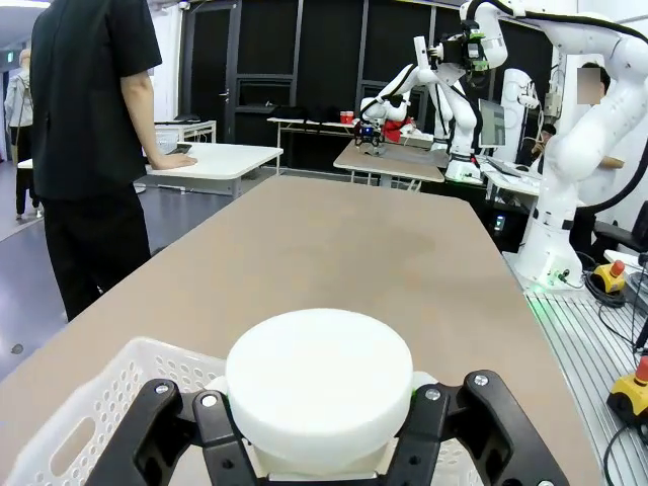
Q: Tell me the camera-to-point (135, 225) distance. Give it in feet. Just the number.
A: 3.7
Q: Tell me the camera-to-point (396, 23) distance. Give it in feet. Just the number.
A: 13.7
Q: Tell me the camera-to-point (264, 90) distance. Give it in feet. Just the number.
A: 16.2
